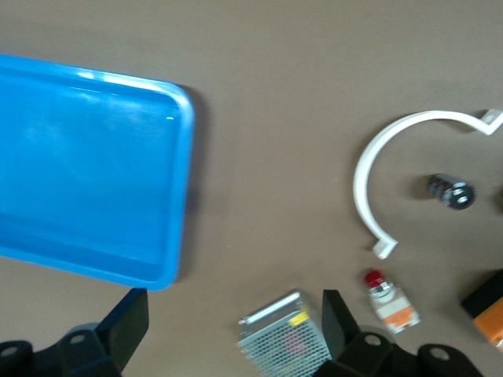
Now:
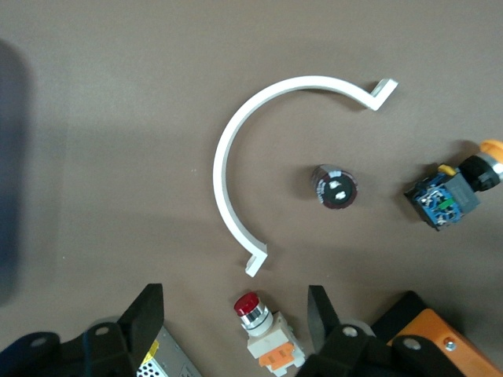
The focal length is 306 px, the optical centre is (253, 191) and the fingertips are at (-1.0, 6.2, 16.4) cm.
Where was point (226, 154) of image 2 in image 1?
[367, 170]
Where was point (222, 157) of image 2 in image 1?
[367, 173]
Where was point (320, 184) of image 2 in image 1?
[447, 192]
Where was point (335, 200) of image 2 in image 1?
[458, 203]
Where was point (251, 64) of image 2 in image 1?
[385, 101]
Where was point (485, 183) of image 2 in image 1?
out of view
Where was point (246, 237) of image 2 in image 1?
[378, 230]
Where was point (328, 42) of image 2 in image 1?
[447, 81]
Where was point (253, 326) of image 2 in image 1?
[382, 295]
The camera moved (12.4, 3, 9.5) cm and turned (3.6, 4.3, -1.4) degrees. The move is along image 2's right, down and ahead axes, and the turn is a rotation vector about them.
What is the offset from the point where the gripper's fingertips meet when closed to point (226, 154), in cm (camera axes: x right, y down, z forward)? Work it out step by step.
In image 1: (367, 170)
Lens distortion: small
Without the rotation = (367, 170) rotated by (-3.6, -4.3, 1.4) degrees = (342, 192)
Shift in x = 342 - 226 = 116 px
Pixels from centre = 342 - 253 = 89 px
Depth = (focal length × move right - pixels from centre × move ahead) / shift = (306 × 12.4 - 89 × 9.5) / 116 = (3794.4 - 845.5) / 116 = 2948.9 / 116 = 25.4 cm
Right of the camera = (x - centre x) × depth / focal length = (226 - 253) × 25.4 / 306 = -2.2 cm
Down from the camera = (y - centre y) × depth / focal length = (154 - 191) × 25.4 / 306 = -3.1 cm
From the fingertips = (right, down, depth) - fingertips = (-2.2, -3.1, 25.4) - (-1.0, 6.2, 16.4) = (-1.2, -9.3, 9.0) cm
Between the fingers? no
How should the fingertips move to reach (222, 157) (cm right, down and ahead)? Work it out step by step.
In image 1: (367, 173)
Lens distortion: small
Without the rotation = (367, 173) rotated by (-3.6, -4.3, 1.4) degrees = (342, 195)
Shift in x = 342 - 222 = 120 px
Pixels from centre = 342 - 253 = 89 px
Depth = (focal length × move right - pixels from centre × move ahead) / shift = (306 × 12.4 - 89 × 9.5) / 120 = (3794.4 - 845.5) / 120 = 2948.9 / 120 = 24.6 cm
Right of the camera = (x - centre x) × depth / focal length = (222 - 253) × 24.6 / 306 = -2.5 cm
Down from the camera = (y - centre y) × depth / focal length = (157 - 191) × 24.6 / 306 = -2.7 cm
From the fingertips = (right, down, depth) - fingertips = (-2.5, -2.7, 24.6) - (-1.0, 6.2, 16.4) = (-1.5, -8.9, 8.2) cm
Between the fingers? no
